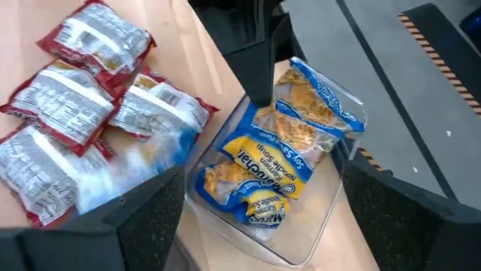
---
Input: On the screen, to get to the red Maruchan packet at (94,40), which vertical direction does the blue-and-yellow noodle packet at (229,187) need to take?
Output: up
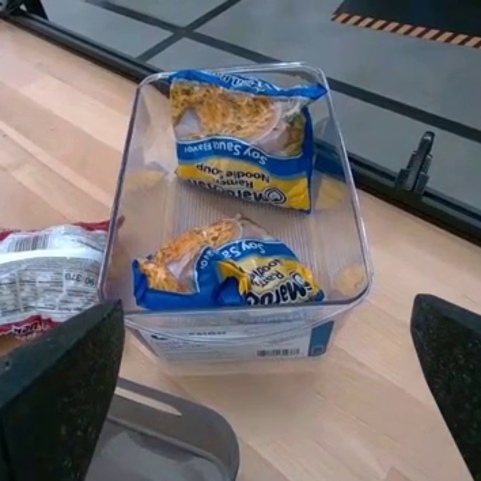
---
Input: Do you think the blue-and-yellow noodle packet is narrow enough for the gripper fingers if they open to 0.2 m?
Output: yes
